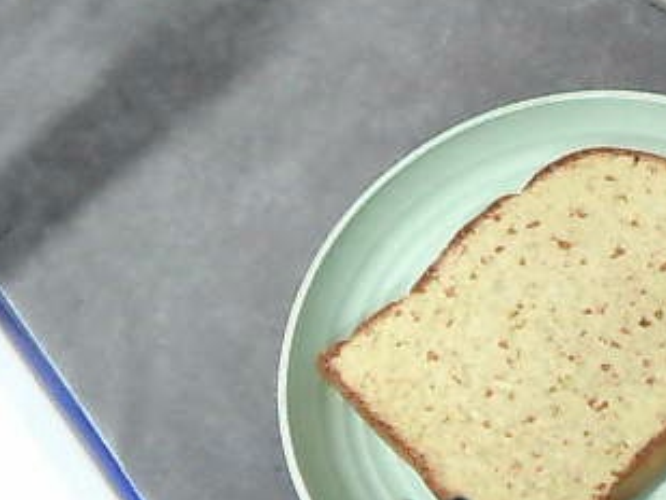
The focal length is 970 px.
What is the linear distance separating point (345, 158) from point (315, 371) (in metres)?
0.112

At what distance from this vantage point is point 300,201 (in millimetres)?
428

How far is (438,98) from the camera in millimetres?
425

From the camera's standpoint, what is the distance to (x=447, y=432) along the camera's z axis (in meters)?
0.315

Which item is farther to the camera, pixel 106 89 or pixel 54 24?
pixel 54 24

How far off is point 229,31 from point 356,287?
0.190m

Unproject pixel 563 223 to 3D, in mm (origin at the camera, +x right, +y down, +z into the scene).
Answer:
(81, -10, 335)

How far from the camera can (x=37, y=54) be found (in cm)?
55.8

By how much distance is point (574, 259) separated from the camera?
1.069 feet

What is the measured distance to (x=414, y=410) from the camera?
12.73 inches

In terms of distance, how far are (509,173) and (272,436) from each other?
5.39 inches

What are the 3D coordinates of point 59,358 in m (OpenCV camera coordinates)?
(-0.120, 0.048, 0.442)

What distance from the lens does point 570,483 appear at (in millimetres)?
290

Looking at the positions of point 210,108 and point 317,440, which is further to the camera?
point 210,108

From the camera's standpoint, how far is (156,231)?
0.455 m

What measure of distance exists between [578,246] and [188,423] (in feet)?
0.566

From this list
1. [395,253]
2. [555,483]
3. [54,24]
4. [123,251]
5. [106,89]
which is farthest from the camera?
[54,24]

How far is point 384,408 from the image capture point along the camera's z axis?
0.329 m

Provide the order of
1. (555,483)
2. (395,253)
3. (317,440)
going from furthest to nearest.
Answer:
(395,253), (317,440), (555,483)

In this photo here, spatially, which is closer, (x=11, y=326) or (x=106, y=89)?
(x=11, y=326)

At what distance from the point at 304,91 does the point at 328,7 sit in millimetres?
50

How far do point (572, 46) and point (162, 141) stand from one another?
0.656 feet

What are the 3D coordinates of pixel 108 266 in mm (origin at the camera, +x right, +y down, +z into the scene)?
(-102, 8, 457)
